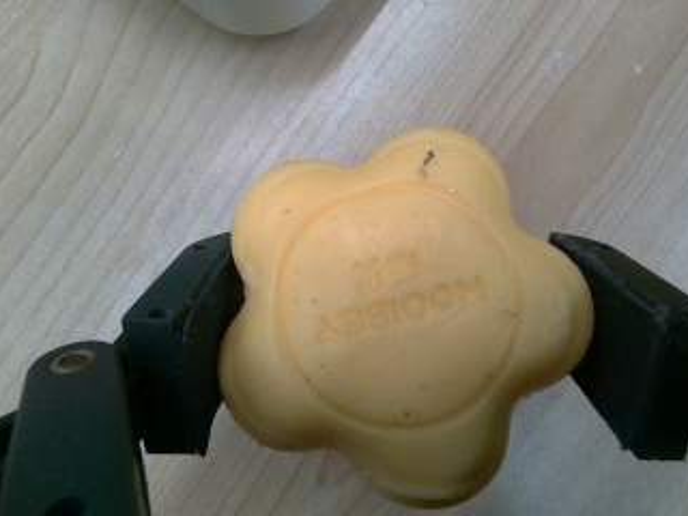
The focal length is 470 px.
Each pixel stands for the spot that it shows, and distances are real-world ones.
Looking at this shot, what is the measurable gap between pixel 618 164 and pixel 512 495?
0.293ft

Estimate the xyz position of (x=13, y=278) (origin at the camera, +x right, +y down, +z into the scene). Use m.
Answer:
(-0.089, 0.005, 0.124)

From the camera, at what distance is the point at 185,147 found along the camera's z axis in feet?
0.400

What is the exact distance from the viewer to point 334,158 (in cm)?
12.1

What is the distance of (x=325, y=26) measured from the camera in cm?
11.9

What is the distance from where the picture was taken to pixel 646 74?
0.383 ft

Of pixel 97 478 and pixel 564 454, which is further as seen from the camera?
pixel 564 454

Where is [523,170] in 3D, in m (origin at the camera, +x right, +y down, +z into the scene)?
(0.046, -0.022, 0.119)

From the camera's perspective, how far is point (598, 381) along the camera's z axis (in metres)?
0.075

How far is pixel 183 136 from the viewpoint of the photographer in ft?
0.400

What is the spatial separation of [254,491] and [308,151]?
90 millimetres

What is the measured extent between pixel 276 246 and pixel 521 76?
0.295 feet

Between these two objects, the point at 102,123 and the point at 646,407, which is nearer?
the point at 646,407

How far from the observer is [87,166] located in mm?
123

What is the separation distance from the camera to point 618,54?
11.7 centimetres

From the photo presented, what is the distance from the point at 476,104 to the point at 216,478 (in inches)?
4.67
